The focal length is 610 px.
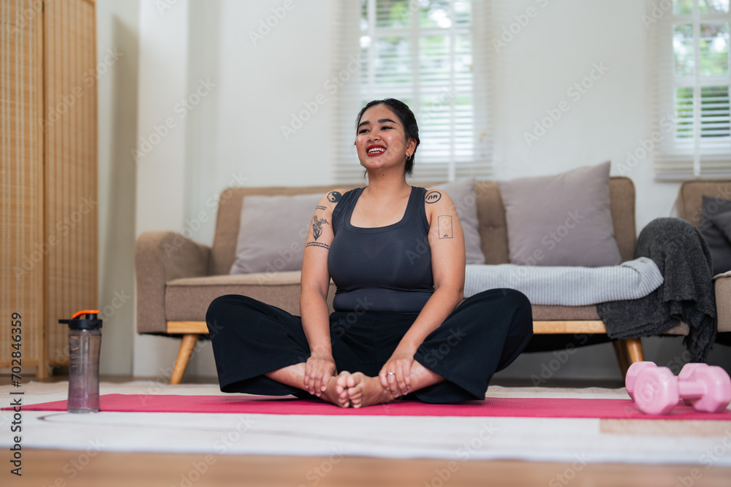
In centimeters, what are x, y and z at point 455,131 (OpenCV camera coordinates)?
(53, -66, 361)

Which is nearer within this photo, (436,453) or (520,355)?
(436,453)

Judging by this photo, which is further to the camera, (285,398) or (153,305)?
(153,305)

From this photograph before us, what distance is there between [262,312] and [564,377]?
2.12m

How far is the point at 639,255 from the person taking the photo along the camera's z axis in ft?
8.82

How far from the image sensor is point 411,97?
369 centimetres

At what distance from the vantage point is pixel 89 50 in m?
3.55

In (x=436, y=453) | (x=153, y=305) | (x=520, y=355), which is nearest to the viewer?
(x=436, y=453)

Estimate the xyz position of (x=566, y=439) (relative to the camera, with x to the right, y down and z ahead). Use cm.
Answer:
(35, 34, 106)

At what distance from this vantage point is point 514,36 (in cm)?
359

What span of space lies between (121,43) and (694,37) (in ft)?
10.9

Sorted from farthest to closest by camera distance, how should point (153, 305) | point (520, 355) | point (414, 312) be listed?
point (520, 355) > point (153, 305) > point (414, 312)

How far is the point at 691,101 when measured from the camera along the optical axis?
337 cm

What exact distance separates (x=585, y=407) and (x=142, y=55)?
312 centimetres

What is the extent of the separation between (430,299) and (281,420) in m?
0.53

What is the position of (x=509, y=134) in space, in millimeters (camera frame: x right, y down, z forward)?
(829, -629, 3547)

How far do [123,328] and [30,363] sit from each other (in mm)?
660

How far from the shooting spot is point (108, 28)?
3.72 meters

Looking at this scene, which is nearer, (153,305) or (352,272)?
(352,272)

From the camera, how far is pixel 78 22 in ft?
11.3

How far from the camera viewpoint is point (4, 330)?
117 inches

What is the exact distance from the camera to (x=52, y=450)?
3.40ft

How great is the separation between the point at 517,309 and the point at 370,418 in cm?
48
